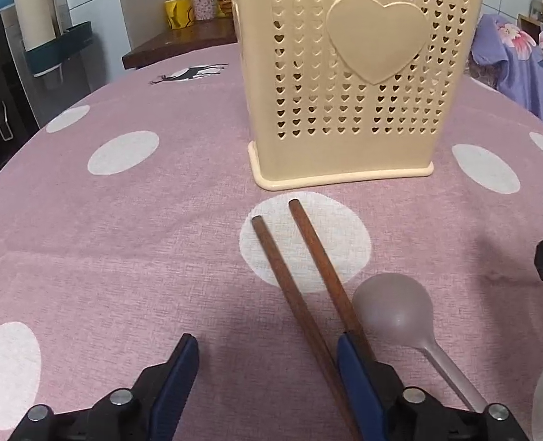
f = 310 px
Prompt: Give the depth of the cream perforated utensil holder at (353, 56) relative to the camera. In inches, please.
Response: 5.3 in

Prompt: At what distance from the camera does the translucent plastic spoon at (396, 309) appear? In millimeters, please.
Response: 125 mm

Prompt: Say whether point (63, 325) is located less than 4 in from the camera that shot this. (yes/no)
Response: no

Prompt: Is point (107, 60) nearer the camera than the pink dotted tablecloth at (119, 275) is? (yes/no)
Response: no

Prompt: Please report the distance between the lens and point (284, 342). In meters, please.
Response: 0.123 m

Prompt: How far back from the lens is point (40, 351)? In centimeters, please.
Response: 11.7 cm

